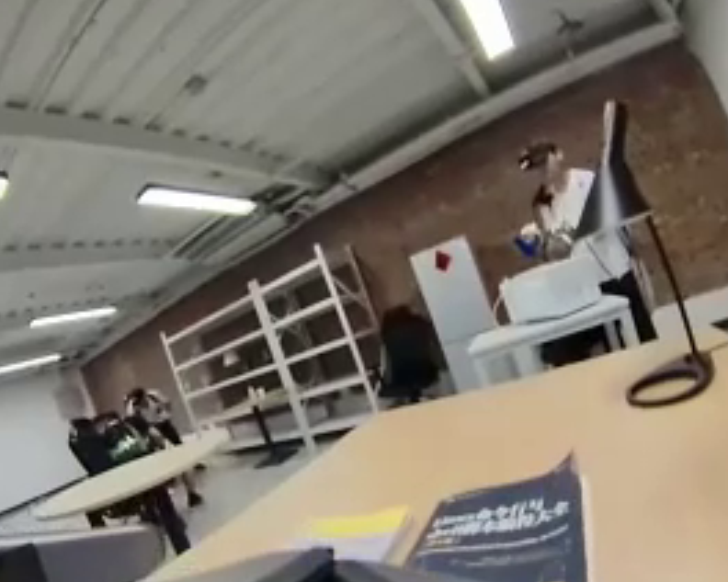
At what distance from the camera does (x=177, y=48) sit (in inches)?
83.28

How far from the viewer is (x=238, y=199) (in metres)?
3.61

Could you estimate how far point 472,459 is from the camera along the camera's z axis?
672 mm

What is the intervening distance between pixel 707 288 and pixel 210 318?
17.088ft

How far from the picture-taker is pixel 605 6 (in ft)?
9.69

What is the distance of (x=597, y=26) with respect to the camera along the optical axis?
10.631 feet

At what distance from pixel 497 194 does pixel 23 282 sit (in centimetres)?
521.0

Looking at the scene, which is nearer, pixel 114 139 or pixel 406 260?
pixel 114 139

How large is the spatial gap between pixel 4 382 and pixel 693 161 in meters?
8.53

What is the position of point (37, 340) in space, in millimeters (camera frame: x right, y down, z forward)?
(-4474, 572, 4698)

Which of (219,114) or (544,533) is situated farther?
(219,114)

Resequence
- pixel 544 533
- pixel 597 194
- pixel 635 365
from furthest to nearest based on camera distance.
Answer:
pixel 635 365 > pixel 597 194 > pixel 544 533

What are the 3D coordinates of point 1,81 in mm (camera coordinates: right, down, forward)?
(-1856, -1180, 1640)

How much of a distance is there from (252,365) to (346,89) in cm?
331.6

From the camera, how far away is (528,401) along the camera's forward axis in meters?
0.89

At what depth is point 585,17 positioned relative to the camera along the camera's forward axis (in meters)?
3.09

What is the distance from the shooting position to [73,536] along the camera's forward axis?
134 millimetres

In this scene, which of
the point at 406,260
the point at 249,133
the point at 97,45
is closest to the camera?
the point at 97,45

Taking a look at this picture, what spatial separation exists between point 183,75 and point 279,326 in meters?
2.85

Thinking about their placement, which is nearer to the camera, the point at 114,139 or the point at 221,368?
the point at 114,139

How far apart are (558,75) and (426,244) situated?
200.7 cm

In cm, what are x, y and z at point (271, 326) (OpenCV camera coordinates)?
(-102.2, 38.9, 450.2)

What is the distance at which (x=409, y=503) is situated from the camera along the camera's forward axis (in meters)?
0.58
